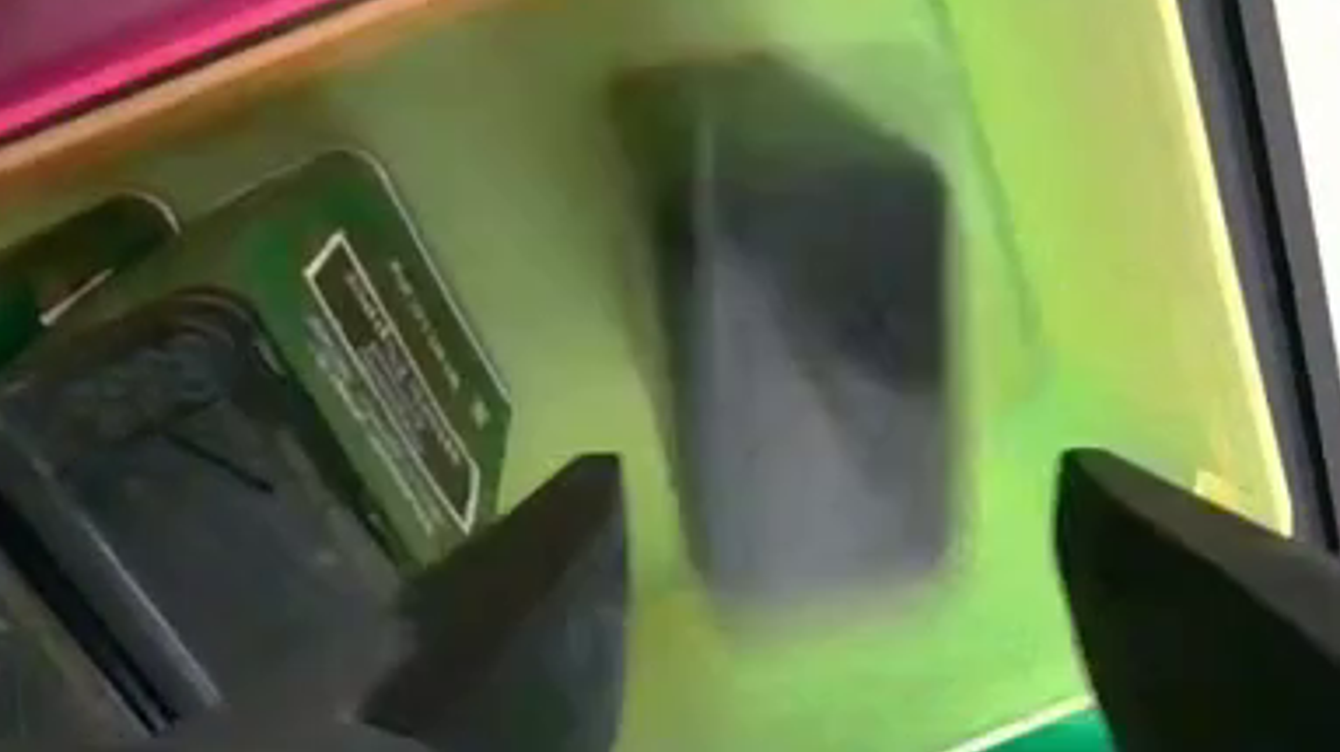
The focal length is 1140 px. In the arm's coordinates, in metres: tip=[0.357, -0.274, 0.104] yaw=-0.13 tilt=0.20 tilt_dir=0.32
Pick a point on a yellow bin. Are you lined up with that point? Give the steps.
Yellow bin: at (1156, 96)
Spot straight below the gripper: (711, 272)
Offset right in the picture: about 0.050 m
Offset up in the picture: about 0.035 m
Picture right, in the arm's axes = (cos(yaw), sin(yaw)) = (cos(-0.13), sin(-0.13)) = (0.992, -0.130)
Picture up, in the arm's axes = (-sin(yaw), cos(yaw)) = (0.130, 0.992)
Move = offset right * picture right + offset up * picture up = 0.050 * (0.992, -0.130) + 0.035 * (0.130, 0.992) = (0.054, 0.028) m
Goal = tip + move = (0.357, -0.274) + (0.054, 0.028) = (0.411, -0.246) m
Distance to move = sqrt(0.054^2 + 0.028^2) = 0.061 m
Lined up (within 0.02 m)? 0.061 >= 0.02, so no
